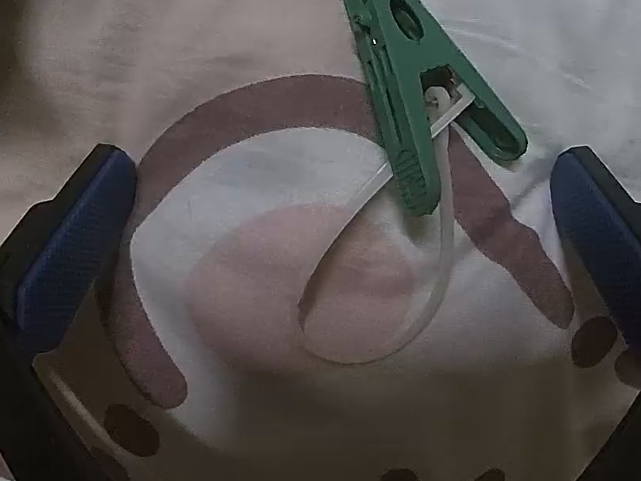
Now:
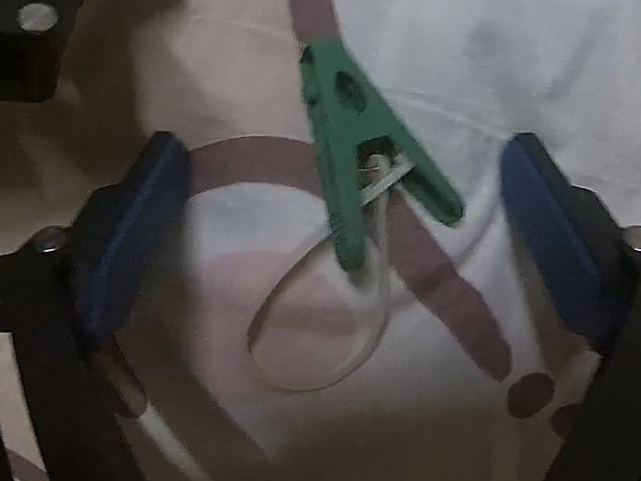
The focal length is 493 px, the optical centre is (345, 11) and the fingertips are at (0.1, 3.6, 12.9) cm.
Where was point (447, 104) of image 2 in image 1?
[500, 33]
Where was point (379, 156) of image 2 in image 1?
[436, 88]
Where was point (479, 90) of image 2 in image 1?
[530, 18]
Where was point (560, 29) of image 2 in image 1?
out of view
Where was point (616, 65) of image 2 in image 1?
out of view
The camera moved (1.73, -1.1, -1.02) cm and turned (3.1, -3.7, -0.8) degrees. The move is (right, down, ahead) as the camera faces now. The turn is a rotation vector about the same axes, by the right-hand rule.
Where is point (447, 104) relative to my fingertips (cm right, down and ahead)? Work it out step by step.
Same point in image 1: (500, 33)
Lens distortion: small
With the camera's turn undone = (500, 33) rotated by (-3.1, 3.7, 0.8) degrees = (536, 63)
Parallax in x = 536 - 447 = 89 px
Pixels from centre = 536 - 345 = 191 px
Depth = (focal length × move right - pixels from centre × move ahead) / parallax = (493 × 1.73 - 191 × (-1.02)) / 89 = (852.89 - (-194.82)) / 89 = 1047.71 / 89 = 11.8 cm
Right of the camera = (x - centre x) × depth / focal length = (447 - 345) × 11.8 / 493 = 2.4 cm
Down from the camera = (y - centre y) × depth / focal length = (104 - 11) × 11.8 / 493 = 2.2 cm
Offset = (right, down, depth) - fingertips = (2.4, 2.2, 11.8) - (0.1, 3.6, 12.9) = (2.3, -1.4, -1.1) cm
Between the fingers? maybe
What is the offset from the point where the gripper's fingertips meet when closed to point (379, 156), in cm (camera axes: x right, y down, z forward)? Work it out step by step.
Same point in image 1: (436, 88)
Lens distortion: small
With the camera's turn undone = (436, 88) rotated by (-3.1, 3.7, 0.8) degrees = (469, 118)
Parallax in x = 469 - 379 = 90 px
Pixels from centre = 469 - 345 = 124 px
Depth = (focal length × move right - pixels from centre × move ahead) / parallax = (493 × 1.73 - 124 × (-1.02)) / 90 = (852.89 - (-126.48)) / 90 = 979.37 / 90 = 10.9 cm
Right of the camera = (x - centre x) × depth / focal length = (379 - 345) × 10.9 / 493 = 0.8 cm
Down from the camera = (y - centre y) × depth / focal length = (156 - 11) × 10.9 / 493 = 3.2 cm
Offset = (right, down, depth) - fingertips = (0.8, 3.2, 10.9) - (0.1, 3.6, 12.9) = (0.7, -0.4, -2.0) cm
Between the fingers? yes
